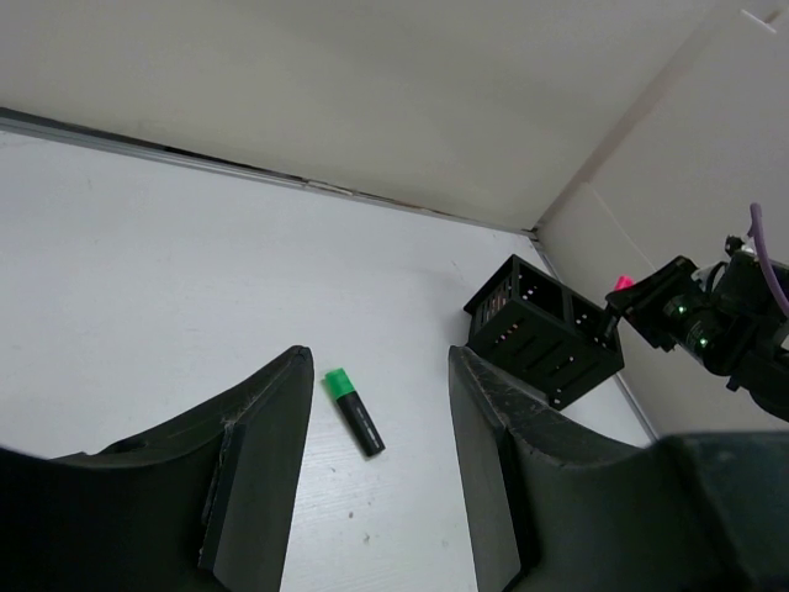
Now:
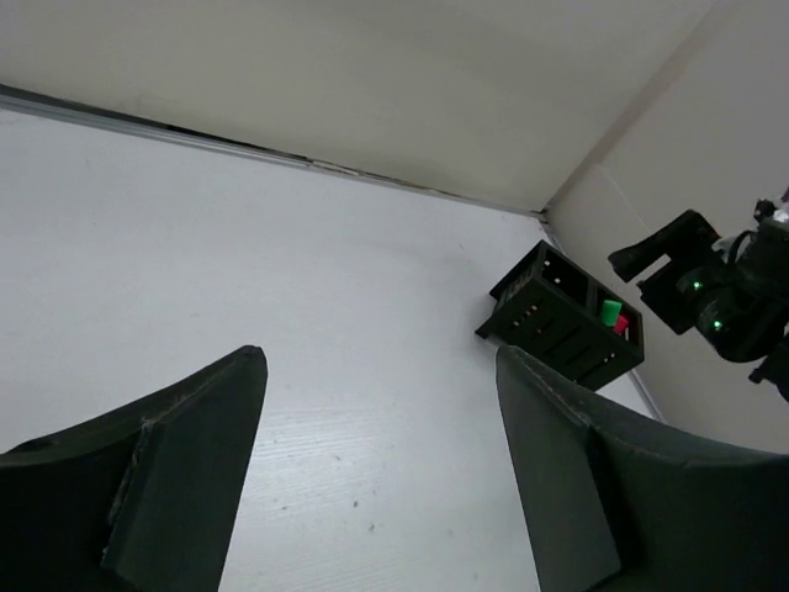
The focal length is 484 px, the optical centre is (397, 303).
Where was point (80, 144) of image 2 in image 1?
[82, 165]
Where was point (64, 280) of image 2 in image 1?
[66, 296]
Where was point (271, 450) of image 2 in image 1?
hidden
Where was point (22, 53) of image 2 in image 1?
[29, 79]
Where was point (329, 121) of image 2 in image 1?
[324, 143]
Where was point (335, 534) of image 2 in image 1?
[331, 545]
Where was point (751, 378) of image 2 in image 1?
[728, 386]
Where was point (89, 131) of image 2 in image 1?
[91, 152]
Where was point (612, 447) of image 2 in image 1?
on the gripper
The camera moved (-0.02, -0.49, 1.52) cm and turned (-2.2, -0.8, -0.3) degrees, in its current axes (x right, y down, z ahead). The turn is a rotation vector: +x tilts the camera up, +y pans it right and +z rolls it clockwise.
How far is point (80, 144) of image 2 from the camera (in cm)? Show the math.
Same point in image 1: (82, 165)
Lens distortion: small
Corrected for the turn = (82, 165) rotated by (2.2, 0.8, 0.3) degrees = (89, 144)
Shift in x = 89 - 80 = 9 px, too small to triangulate
Depth ≈ 55.7 cm
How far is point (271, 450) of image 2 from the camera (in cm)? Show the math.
Same point in image 1: hidden, so can't triangulate
Depth ≈ 45.2 cm
